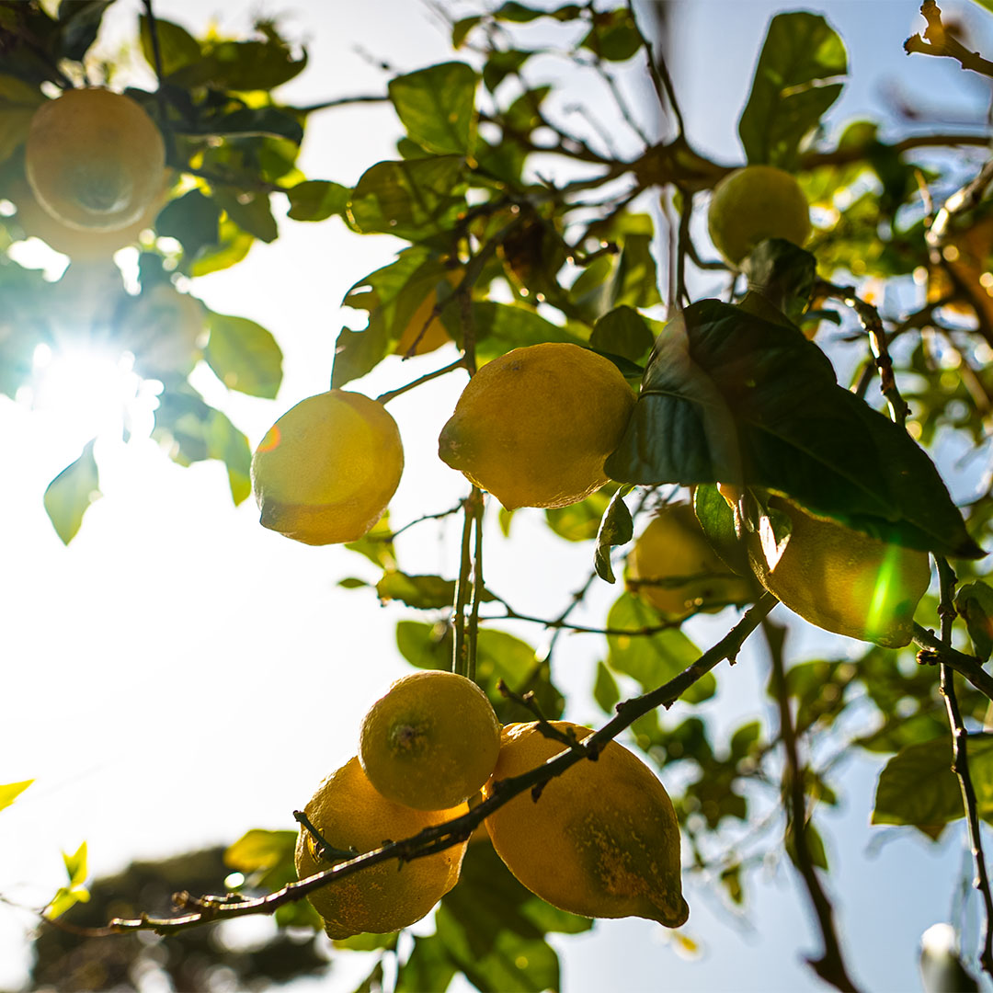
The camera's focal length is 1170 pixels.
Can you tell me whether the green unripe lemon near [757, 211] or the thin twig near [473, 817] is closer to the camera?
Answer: thin twig
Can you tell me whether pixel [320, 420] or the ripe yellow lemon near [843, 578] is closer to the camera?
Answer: ripe yellow lemon near [843, 578]
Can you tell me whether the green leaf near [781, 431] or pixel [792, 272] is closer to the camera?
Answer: green leaf near [781, 431]
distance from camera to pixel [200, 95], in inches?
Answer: 31.2
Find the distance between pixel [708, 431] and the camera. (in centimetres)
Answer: 39.5
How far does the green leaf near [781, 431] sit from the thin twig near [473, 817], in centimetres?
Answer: 15.7
